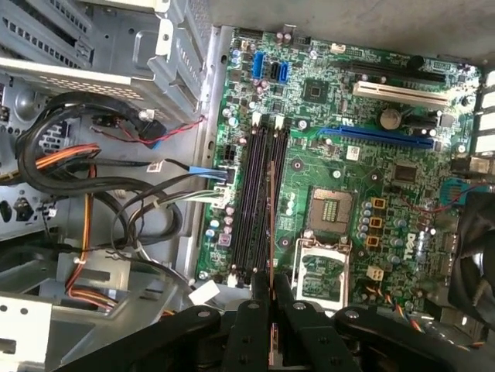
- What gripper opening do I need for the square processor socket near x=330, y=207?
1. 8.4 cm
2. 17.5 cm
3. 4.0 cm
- 3
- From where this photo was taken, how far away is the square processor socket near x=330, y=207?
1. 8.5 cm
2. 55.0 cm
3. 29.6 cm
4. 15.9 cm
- 3
